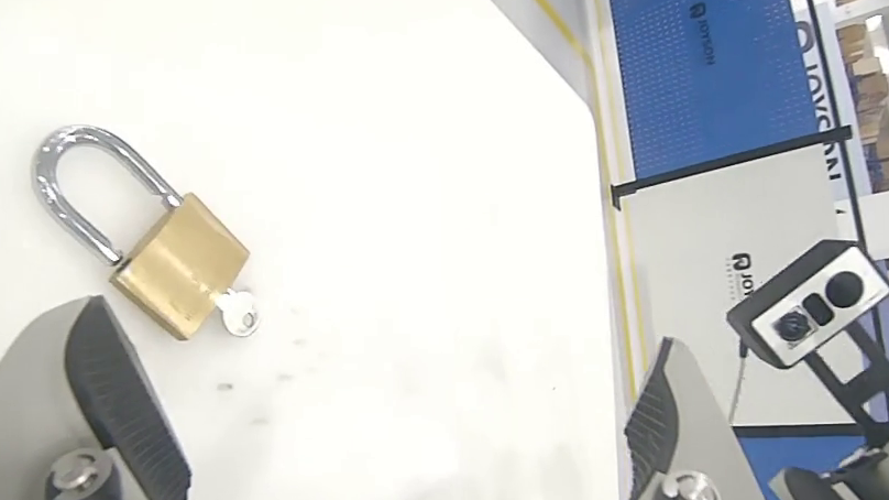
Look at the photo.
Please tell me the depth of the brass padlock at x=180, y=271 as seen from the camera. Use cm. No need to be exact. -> 19 centimetres
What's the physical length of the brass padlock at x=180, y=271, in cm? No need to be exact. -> 10 centimetres
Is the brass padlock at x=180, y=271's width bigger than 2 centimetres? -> yes
